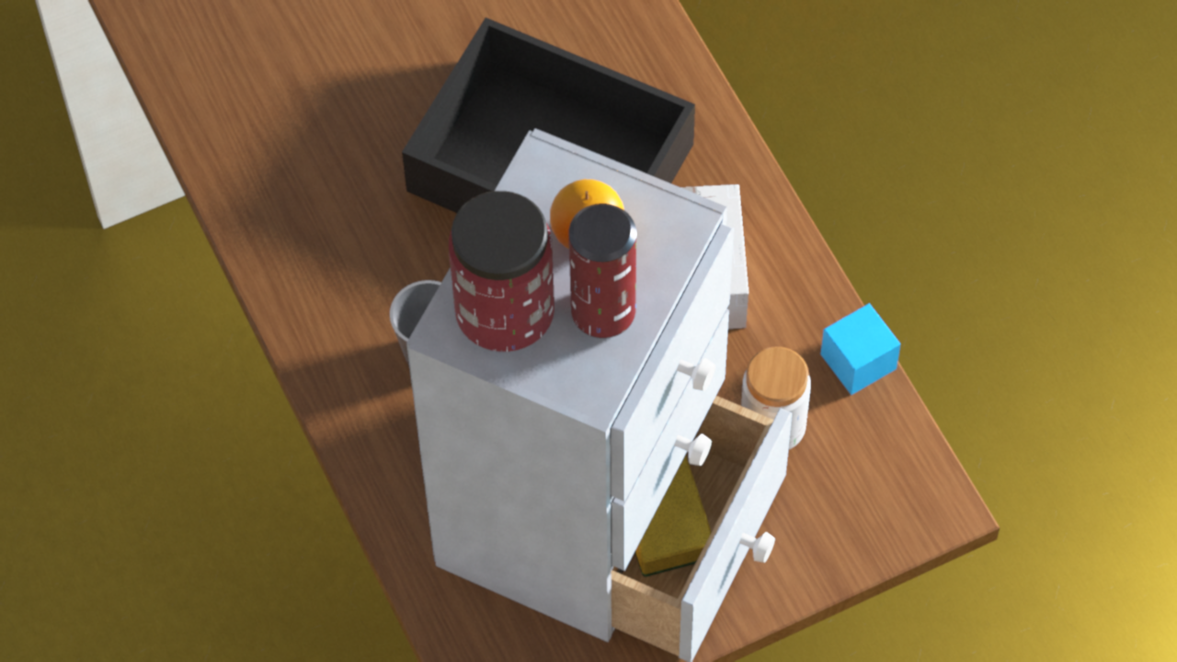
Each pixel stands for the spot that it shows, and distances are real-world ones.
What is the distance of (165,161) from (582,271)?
5.684ft

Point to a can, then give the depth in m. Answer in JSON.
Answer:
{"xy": [602, 269], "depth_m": 2.461}

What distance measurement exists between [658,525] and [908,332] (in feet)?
4.075

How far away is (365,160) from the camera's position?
3.155 m

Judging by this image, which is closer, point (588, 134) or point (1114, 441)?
point (588, 134)

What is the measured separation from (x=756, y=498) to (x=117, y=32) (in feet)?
2.846

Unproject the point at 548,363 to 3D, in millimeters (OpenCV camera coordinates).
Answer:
(-32, 27, 2555)

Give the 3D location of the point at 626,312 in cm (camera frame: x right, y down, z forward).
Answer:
(3.1, -1.5, 253.8)

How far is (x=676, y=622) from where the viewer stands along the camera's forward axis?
9.262 ft

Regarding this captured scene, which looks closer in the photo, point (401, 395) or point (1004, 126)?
point (401, 395)

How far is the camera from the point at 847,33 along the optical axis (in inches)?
169.69

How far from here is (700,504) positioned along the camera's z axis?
2.919 meters

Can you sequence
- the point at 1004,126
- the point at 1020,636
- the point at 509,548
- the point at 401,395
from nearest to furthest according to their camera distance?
the point at 509,548, the point at 401,395, the point at 1020,636, the point at 1004,126

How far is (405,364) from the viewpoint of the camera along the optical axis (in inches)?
119.85

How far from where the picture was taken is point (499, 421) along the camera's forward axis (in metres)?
2.601

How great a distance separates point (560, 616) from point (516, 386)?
42.3 cm

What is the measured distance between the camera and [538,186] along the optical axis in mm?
2635

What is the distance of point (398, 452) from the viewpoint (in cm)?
299.9

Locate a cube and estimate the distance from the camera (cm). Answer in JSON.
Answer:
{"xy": [860, 348], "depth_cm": 298.8}
